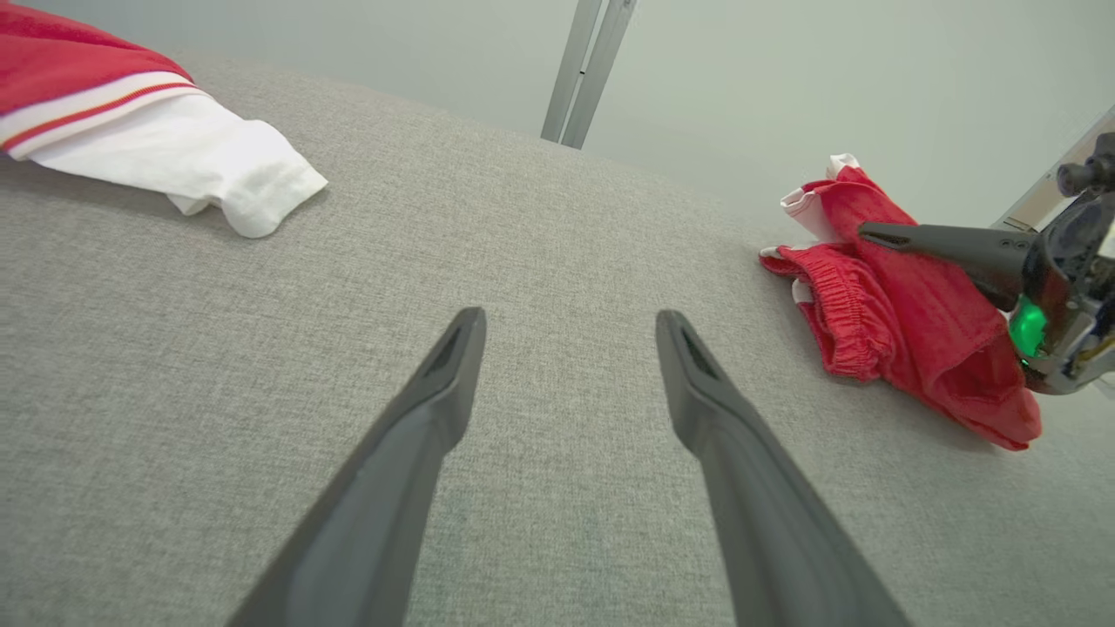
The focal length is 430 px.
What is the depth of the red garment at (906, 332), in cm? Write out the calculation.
Physical span ≈ 16.7 cm
Opposite edges: (820, 244), (1021, 449)
Span in the image = √((1021 − 820)² + (449 − 244)²) = 287 px
Depth = focal length × physical span ÷ span in the image = 430 × 16.7 ÷ 287 = 25.0 cm
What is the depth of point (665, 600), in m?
0.145
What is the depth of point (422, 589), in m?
0.127
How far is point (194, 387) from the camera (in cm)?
14.3
